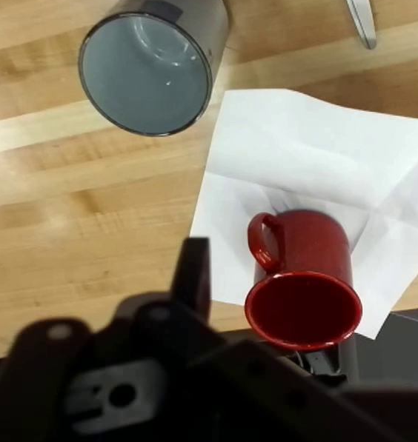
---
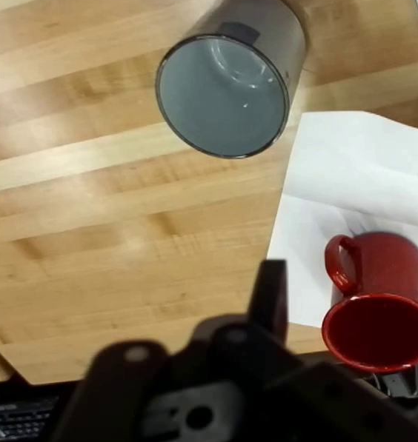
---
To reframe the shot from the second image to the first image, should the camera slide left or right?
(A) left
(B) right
B
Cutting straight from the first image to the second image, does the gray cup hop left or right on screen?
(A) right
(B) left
A
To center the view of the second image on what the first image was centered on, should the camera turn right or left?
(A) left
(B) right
B
